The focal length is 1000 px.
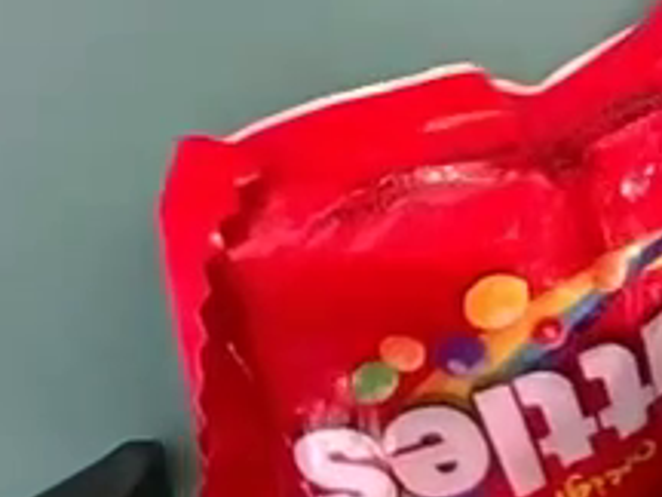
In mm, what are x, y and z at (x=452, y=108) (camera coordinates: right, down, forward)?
(12, -13, 97)

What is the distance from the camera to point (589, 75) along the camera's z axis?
0.318 ft

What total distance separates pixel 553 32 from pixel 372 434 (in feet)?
0.154

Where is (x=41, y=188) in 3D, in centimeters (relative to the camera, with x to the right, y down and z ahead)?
(-3.2, -0.6, 11.0)

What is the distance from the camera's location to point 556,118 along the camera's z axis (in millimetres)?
96

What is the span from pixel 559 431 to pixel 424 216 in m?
0.025

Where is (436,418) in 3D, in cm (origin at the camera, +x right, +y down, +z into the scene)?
(1.0, 1.6, 9.4)

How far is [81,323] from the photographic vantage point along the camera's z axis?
0.112 meters

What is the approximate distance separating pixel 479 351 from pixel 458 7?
0.038m

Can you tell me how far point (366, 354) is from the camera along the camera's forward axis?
0.304 ft

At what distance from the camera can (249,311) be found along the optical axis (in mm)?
93

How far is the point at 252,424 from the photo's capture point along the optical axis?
3.79 inches

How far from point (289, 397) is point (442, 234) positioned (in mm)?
21

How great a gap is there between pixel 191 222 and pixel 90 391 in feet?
0.097

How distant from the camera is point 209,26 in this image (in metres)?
0.107

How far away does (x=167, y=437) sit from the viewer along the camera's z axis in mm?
113

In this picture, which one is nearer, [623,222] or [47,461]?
[623,222]

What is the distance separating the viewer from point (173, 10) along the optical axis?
4.21 inches
